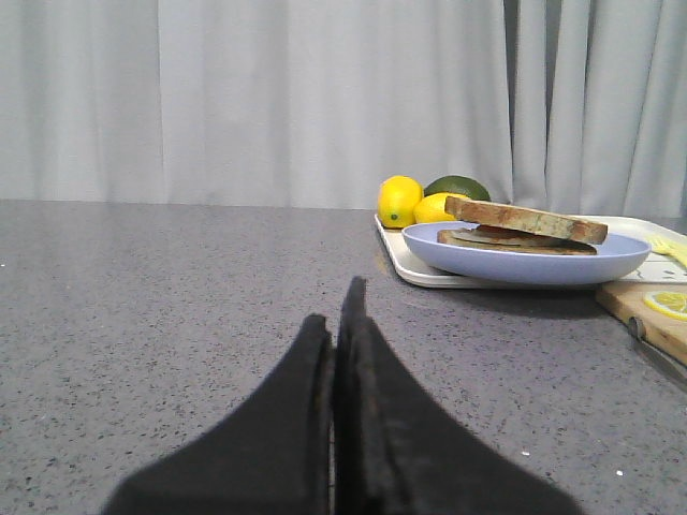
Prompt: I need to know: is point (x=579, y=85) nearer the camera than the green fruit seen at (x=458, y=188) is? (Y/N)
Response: N

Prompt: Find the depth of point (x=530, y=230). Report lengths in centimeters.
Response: roughly 46.4 centimeters

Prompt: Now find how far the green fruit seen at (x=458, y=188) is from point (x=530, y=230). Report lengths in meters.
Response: roughly 0.210 meters

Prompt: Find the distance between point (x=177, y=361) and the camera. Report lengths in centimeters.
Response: roughly 34.6 centimeters

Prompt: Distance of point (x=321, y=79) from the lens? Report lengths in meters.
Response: roughly 0.753 meters

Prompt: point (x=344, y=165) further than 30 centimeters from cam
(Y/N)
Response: Y

